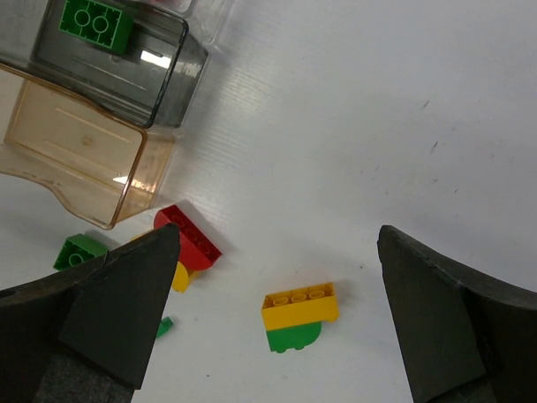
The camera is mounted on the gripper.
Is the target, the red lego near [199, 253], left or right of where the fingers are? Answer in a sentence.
The red lego near [199, 253] lies to the gripper's left.

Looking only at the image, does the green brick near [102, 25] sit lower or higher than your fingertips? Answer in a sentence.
The green brick near [102, 25] is higher in the image.

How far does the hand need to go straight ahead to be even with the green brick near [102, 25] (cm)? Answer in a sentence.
In the pointing direction, the distance still to close between the jaws and the green brick near [102, 25] is 20.5 cm.

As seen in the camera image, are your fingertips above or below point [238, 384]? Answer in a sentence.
In the camera image, the fingertips are above point [238, 384].

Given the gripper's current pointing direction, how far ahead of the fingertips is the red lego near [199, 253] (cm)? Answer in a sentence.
The fingertips would draw level with the red lego near [199, 253] after a forward move of 6.2 cm.

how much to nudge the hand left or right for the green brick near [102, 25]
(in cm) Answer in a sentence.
Measured sideways from the fingers, the position of the green brick near [102, 25] is 15.2 cm left.

